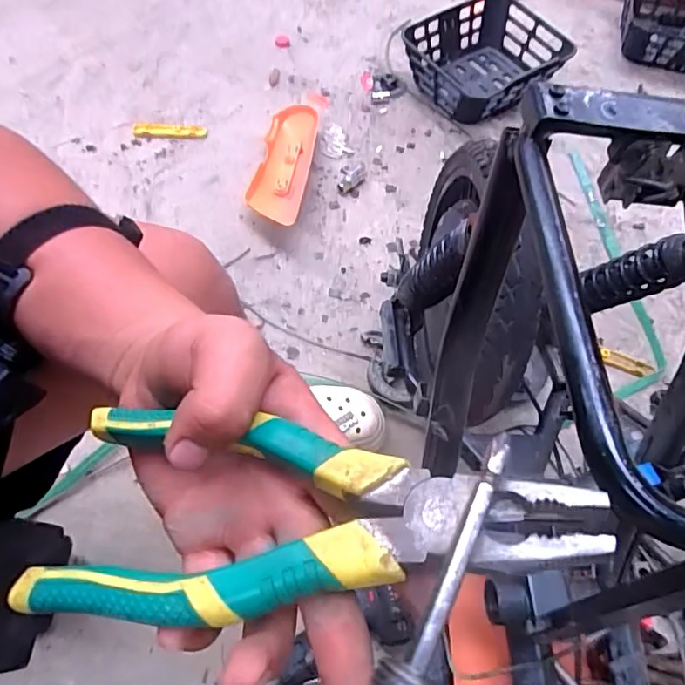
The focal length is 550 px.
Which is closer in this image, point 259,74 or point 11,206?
point 11,206

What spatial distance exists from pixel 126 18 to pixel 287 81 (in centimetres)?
41.2

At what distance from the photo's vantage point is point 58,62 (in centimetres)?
118.5

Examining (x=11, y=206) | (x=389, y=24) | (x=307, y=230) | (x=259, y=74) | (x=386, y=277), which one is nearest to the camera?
(x=11, y=206)

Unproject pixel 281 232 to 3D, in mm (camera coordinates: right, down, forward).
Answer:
(-113, -207, 1012)

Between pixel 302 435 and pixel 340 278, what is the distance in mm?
780

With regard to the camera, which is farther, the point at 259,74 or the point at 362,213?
the point at 259,74

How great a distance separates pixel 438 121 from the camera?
1153 millimetres

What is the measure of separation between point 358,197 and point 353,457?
36.35 inches

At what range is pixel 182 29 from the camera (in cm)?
118.1

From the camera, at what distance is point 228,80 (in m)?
1.151

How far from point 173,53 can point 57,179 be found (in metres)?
1.015

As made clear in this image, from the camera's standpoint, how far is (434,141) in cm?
109.6

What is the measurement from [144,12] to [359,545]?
140.8 centimetres

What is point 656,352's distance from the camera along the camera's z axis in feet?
3.025

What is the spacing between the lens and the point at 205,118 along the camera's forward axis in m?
1.116

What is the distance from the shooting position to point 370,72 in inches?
47.70

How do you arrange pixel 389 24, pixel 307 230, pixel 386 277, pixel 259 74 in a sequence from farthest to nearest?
pixel 389 24 > pixel 259 74 > pixel 307 230 > pixel 386 277

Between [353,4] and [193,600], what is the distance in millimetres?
1471

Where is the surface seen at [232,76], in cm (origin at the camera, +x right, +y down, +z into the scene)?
(-23.7, -57.3, 115.1)

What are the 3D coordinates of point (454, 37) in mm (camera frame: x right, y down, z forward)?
(257, -699, 1212)

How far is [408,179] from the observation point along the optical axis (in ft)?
3.471

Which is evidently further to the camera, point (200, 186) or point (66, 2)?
point (66, 2)
